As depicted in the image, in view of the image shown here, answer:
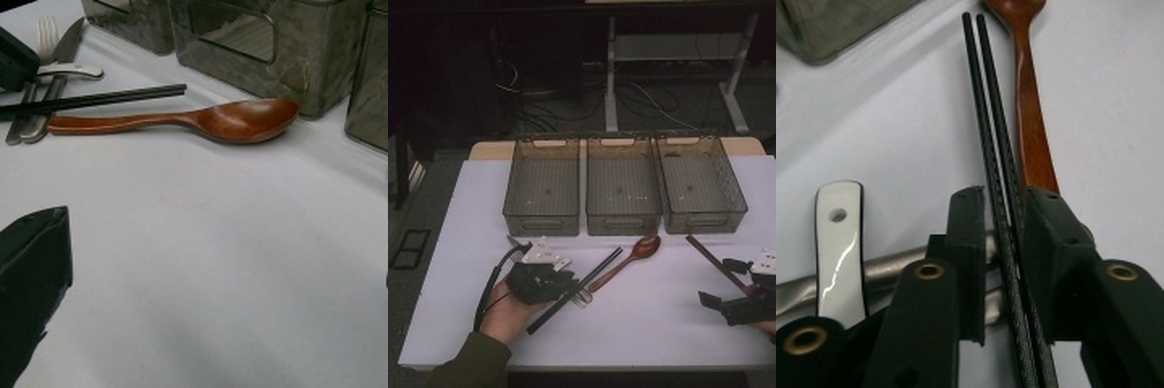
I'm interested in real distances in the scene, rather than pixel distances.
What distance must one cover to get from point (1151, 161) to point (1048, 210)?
108 mm

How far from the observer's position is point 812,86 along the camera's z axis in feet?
0.55

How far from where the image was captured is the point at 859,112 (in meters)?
0.16

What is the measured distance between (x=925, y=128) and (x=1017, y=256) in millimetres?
80

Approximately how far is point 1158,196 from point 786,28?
0.19 m

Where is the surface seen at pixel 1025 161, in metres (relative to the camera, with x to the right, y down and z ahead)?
(0.024, -0.014, 0.150)

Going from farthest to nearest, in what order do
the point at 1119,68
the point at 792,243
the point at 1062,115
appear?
the point at 1119,68 > the point at 1062,115 > the point at 792,243

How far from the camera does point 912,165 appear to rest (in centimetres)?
15.3

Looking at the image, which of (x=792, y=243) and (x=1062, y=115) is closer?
(x=792, y=243)

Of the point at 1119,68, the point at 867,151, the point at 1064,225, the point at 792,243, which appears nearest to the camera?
the point at 1064,225

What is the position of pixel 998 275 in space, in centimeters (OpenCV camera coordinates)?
(0.9, 2.7, 11.4)

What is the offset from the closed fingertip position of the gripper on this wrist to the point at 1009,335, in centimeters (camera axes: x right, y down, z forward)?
(0.3, 4.0, 0.4)

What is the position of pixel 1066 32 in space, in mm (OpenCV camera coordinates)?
(58, -97, 211)

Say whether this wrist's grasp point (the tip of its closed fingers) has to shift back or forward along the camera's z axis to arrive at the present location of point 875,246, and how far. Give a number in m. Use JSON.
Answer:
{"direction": "forward", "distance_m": 0.020}

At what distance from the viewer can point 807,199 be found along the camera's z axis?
140mm

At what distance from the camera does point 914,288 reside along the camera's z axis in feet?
0.22

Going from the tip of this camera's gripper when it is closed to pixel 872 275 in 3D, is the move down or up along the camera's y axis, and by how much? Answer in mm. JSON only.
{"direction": "down", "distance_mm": 21}

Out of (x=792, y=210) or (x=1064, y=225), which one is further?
(x=792, y=210)

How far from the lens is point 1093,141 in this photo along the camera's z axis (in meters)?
0.17

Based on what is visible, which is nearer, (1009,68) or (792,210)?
(792,210)

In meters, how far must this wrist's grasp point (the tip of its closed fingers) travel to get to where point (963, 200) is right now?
0.02

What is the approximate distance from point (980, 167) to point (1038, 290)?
7.9 cm

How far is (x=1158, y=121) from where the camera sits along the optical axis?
0.600 feet

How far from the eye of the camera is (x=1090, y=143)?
0.17 meters

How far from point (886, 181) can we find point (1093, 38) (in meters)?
0.16

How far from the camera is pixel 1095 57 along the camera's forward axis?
20.3 cm
